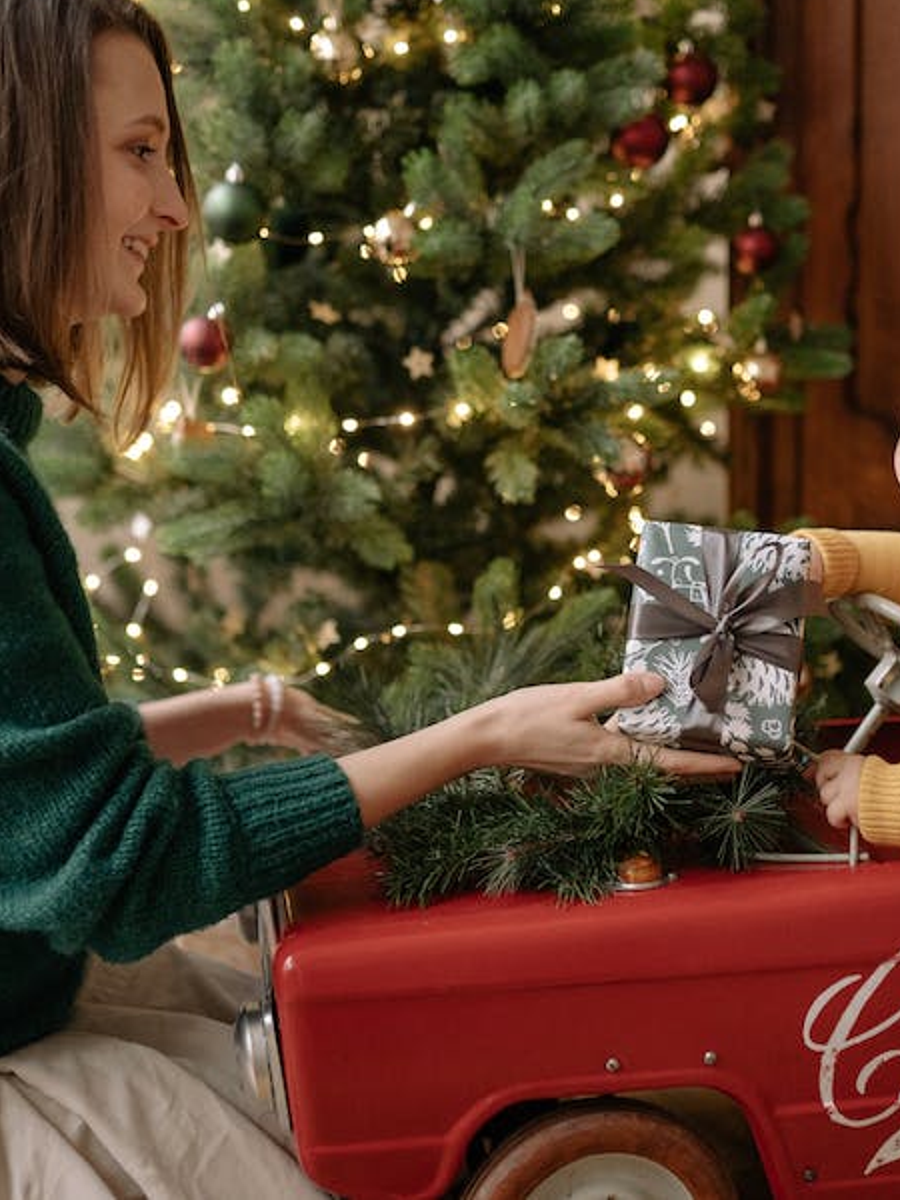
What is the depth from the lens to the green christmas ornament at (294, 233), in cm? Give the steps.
Edge pixels: (291, 206), (291, 264)
Real size across the view: about 7.5 cm
Apparent size = 264 - 206 = 58 px
Focal length: about 1570 px
Distance = focal length * real size / apparent size = 1570 * 7.5 / 58 = 203.0 cm
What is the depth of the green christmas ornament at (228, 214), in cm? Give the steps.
Edge pixels: (232, 176), (232, 244)
Real size across the view: about 8.2 cm
Apparent size = 244 - 176 = 68 px
Distance = focal length * real size / apparent size = 1570 * 8.2 / 68 = 189.3 cm
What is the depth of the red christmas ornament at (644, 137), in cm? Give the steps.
Edge pixels: (612, 141), (670, 140)
Real size across the view: about 7.4 cm
Apparent size = sqrt((670 - 612)^2 + (141 - 140)^2) = 58 px
Distance = focal length * real size / apparent size = 1570 * 7.4 / 58 = 200.3 cm
